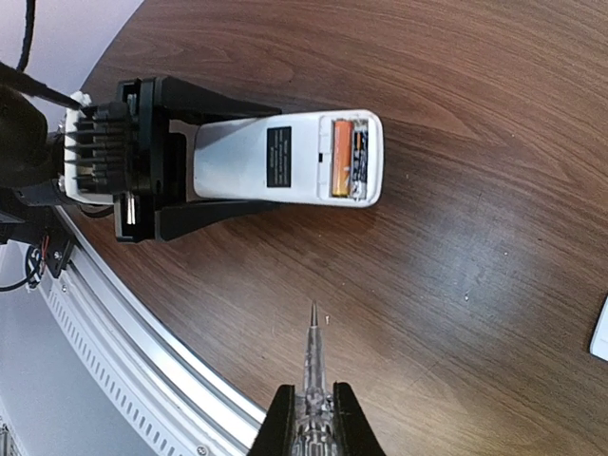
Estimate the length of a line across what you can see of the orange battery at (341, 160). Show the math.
True size ≈ 4.3 cm
Opposite edges: (341, 196), (343, 121)
Apparent size = √((343 - 341)² + (196 - 121)²) = 75 px
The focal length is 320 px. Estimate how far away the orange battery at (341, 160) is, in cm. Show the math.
Depth = focal length × true size / apparent size = 320 × 4.3 / 75 = 18.3 cm
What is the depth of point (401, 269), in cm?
22.0
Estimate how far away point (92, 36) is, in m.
0.430
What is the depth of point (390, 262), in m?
0.223
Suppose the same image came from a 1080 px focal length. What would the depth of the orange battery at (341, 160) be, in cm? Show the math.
Depth = focal length × true size / apparent size = 1080 × 4.3 / 75 = 61.9 cm
